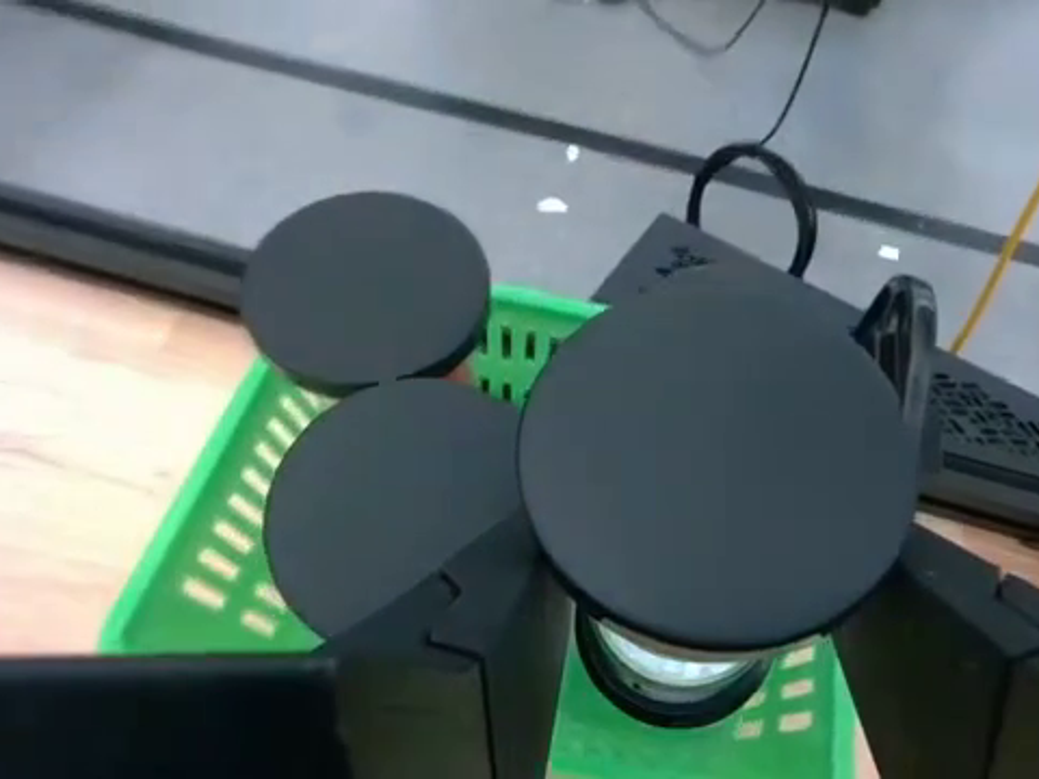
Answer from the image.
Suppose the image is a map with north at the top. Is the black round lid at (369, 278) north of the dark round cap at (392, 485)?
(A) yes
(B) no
(A) yes
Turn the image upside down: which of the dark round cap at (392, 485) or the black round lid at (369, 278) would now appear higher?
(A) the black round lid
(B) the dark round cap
(B) the dark round cap
